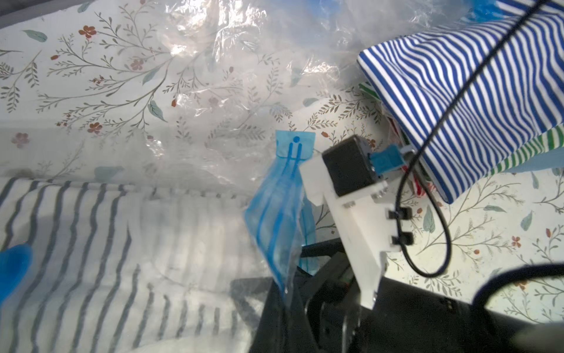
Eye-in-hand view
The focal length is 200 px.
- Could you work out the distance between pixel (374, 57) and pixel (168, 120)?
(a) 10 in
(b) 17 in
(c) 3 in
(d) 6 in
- a
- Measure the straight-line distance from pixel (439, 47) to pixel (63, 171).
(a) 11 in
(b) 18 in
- b
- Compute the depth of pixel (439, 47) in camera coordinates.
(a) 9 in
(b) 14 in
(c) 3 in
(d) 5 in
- a
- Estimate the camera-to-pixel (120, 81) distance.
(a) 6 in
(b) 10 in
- b
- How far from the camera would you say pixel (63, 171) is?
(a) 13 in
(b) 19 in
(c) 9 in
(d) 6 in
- c
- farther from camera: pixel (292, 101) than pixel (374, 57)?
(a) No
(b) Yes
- b
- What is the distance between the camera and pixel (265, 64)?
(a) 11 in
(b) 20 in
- a
